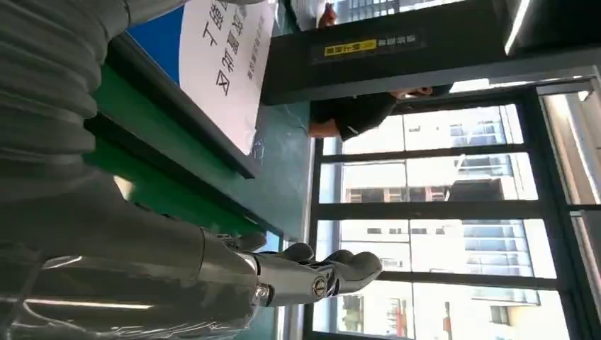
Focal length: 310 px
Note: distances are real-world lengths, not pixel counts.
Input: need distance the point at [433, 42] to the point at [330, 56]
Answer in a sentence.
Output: It's about 0.179 m.
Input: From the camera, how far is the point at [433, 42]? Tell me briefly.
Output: About 0.509 m.
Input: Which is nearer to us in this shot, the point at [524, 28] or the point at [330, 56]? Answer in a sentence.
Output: The closer one is the point at [524, 28].
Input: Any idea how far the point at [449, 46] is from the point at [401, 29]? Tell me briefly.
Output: About 0.094 m, straight-line.
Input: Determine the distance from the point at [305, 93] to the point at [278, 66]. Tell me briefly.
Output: 0.086 m or so.
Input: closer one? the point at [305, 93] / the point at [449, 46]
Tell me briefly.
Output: Going with the point at [449, 46].
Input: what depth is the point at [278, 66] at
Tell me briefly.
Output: Close to 0.605 m.
